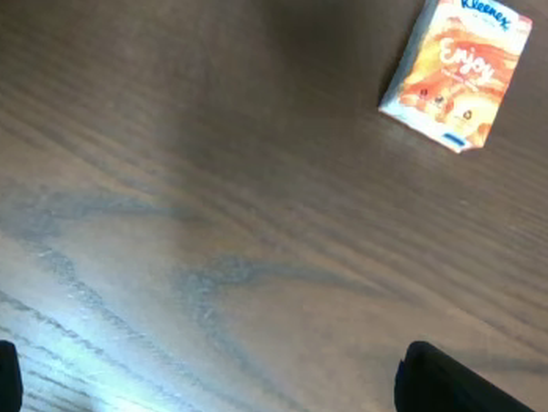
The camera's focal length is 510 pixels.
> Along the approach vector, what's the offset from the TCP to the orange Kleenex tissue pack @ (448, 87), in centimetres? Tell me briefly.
Approx. 18cm.
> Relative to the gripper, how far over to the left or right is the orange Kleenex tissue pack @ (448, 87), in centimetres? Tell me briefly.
Should be 12cm to the right.
